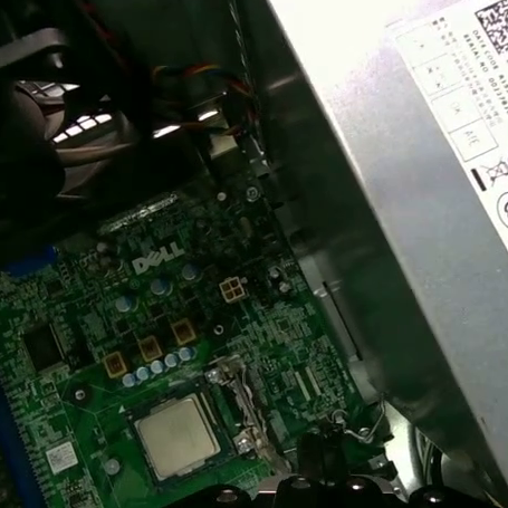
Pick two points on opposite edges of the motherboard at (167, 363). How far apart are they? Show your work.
True size ≈ 16.1 cm
Edge pixels: (14, 424), (317, 305)
Apparent size = √((317 - 14)² + (424 - 305)²) = 326 px
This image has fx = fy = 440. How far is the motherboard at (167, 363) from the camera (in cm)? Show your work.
Depth = focal length · true size / apparent size = 440 · 16.1 / 326 = 21.7 cm
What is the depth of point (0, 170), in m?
0.118
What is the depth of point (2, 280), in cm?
22.4
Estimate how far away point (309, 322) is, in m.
0.221
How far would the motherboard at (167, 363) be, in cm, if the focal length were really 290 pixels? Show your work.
Depth = focal length · true size / apparent size = 290 · 16.1 / 326 = 14.3 cm
